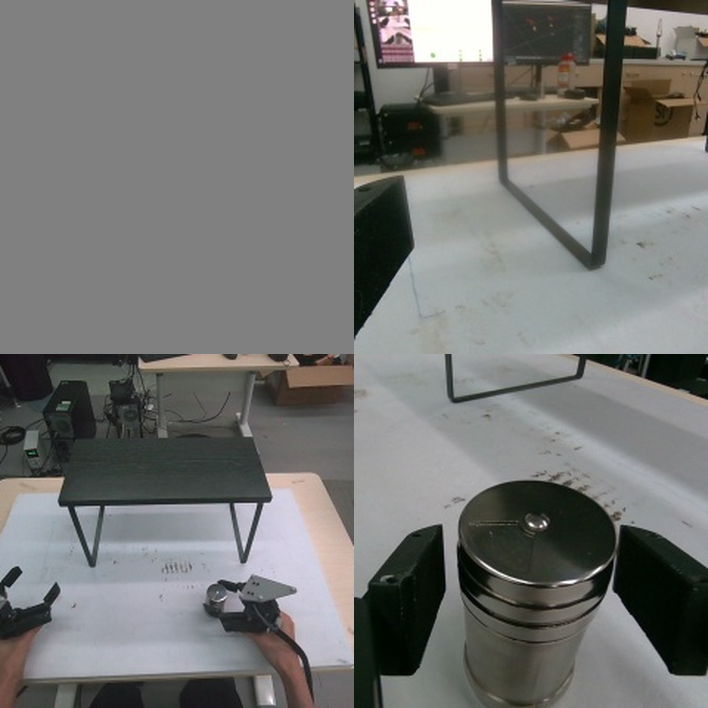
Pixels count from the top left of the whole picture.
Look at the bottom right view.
Could you estimate how much farther the spot at column 686, row 482 is from the camera than the steel canister at column 534, row 576?
A: 20.1cm B: 31.7cm
Answer: A
The spot at column 492, row 552 — depth?
A: 1.6cm B: 12.4cm C: 3.1cm D: 6.2cm
Answer: D
What distance is the spot at column 647, row 583 from the camera at?
A: 5.3cm B: 23.5cm C: 8.7cm D: 14.3cm
Answer: C
How far apart, point to point, are the spot at column 492, row 552 and the steel canister at column 534, row 576?
Answer: 1.0cm.
